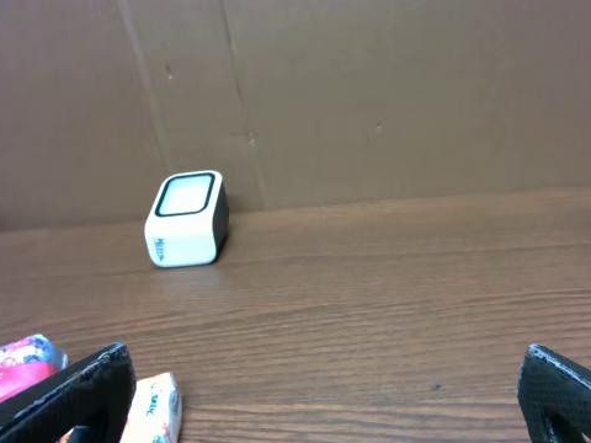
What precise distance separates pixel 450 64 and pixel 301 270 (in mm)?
341

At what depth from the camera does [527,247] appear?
43.9 centimetres

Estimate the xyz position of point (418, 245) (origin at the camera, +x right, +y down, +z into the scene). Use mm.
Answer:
(152, 30, 485)

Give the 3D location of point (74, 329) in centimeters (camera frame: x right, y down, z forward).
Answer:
(-23.6, 11.6, 44.4)

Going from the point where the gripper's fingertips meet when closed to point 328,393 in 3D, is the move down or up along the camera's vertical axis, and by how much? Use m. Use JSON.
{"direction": "down", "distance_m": 0.099}

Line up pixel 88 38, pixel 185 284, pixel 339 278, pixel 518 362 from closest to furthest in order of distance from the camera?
pixel 518 362, pixel 339 278, pixel 185 284, pixel 88 38

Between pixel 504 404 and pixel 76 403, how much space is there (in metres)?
0.286

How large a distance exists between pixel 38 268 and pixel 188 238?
10.04 inches

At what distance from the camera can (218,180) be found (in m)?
0.560

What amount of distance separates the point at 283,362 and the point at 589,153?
1.721 ft

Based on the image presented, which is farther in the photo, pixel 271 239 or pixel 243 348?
pixel 271 239

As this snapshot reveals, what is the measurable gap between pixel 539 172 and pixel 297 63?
39.0cm

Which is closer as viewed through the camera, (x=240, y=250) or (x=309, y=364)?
(x=309, y=364)

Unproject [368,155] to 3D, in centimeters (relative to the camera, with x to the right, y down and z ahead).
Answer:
(11.2, -9.9, 59.8)

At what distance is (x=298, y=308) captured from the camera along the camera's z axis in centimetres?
41.2

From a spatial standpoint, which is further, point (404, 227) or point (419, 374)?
point (404, 227)

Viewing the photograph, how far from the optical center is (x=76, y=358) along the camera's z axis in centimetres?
39.9

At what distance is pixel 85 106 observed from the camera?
0.639 meters

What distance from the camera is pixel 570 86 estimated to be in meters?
0.510

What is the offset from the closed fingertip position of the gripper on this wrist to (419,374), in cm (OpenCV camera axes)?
(9.1, 8.7, 21.4)

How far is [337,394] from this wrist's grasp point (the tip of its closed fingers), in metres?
0.235

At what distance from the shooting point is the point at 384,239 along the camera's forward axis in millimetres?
511

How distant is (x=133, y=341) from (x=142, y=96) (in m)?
0.378

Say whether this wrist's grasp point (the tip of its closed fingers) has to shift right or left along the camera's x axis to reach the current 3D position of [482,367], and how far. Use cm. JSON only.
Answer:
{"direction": "right", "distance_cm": 14.0}

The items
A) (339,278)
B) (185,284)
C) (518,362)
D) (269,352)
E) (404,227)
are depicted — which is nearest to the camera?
(518,362)

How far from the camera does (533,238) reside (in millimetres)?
456

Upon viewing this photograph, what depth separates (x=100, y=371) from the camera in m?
0.085
